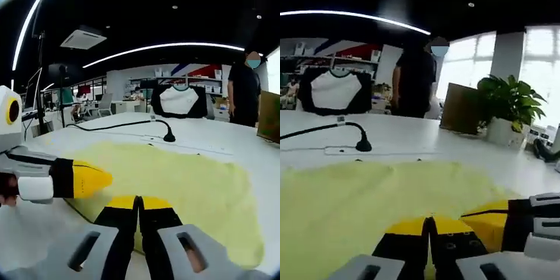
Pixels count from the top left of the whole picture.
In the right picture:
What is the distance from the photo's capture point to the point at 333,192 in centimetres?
16.7

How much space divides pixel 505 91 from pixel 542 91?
71.85 inches

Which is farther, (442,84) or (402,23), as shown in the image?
(442,84)

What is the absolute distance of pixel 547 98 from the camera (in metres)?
1.691

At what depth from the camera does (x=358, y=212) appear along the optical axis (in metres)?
0.145

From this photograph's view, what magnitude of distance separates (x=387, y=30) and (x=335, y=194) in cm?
519.5

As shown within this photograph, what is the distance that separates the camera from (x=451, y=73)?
3.700m

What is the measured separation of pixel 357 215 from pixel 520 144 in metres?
0.760

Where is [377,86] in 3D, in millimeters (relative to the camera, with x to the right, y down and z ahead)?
(-822, -1015, 2872)

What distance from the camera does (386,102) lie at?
2738 millimetres

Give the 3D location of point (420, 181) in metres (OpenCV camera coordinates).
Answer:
(0.001, 0.063, 0.238)

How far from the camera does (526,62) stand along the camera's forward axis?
192.8cm

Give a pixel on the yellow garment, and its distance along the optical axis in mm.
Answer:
(358, 208), 153 mm

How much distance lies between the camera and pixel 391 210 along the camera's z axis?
0.536 feet

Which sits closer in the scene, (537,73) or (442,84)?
(537,73)

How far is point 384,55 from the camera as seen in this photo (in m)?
4.447

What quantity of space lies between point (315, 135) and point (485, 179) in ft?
1.415

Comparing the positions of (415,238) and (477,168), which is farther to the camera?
(477,168)
